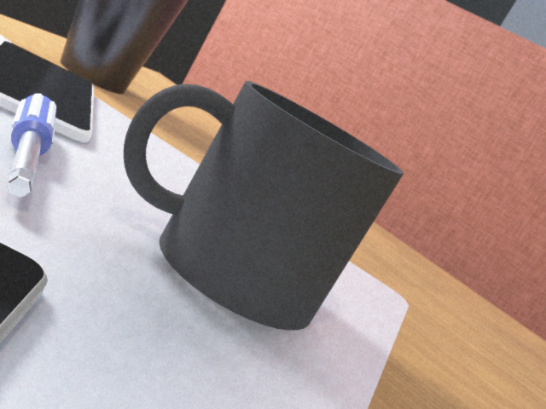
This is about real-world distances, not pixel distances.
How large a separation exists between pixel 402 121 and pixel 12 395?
610 millimetres

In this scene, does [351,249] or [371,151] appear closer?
[351,249]

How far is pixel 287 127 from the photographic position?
270mm

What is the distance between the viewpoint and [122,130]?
1.529 feet

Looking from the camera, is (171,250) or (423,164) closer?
(171,250)

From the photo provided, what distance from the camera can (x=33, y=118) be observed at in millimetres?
318

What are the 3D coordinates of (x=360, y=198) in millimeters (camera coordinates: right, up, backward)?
(37, 3, -281)

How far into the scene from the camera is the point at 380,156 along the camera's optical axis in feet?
1.084

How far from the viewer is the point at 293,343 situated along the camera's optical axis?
0.948 ft

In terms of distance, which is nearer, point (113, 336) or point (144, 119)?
point (113, 336)

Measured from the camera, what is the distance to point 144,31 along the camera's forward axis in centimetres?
54.6

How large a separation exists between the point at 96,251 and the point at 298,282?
8.5 centimetres

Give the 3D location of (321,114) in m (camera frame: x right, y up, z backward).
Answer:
(0.056, 0.104, -0.774)

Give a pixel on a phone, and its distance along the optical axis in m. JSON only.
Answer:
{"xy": [51, 83], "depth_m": 0.444}

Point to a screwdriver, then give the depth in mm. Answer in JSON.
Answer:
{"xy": [31, 139], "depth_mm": 303}

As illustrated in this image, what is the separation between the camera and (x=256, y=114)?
0.914ft

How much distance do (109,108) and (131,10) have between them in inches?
3.40

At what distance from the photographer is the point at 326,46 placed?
0.777m
